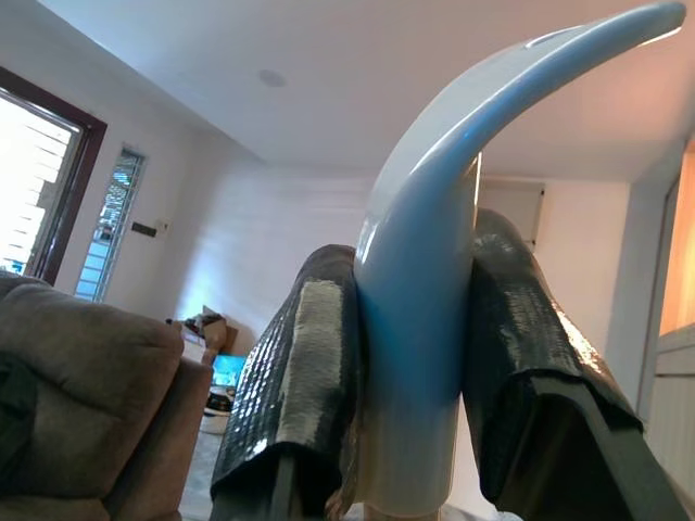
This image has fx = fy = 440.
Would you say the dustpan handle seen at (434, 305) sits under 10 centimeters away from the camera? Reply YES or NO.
YES
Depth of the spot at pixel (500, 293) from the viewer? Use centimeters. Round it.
The camera is 7 centimeters from the spot at pixel (500, 293).
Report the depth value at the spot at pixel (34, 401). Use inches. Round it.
37 inches or so.
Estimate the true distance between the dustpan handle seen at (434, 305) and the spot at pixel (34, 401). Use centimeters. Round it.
It comes to 116 centimeters.
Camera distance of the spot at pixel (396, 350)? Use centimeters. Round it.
It's roughly 8 centimeters from the lens.
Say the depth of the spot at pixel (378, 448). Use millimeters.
Depth: 88 millimeters.
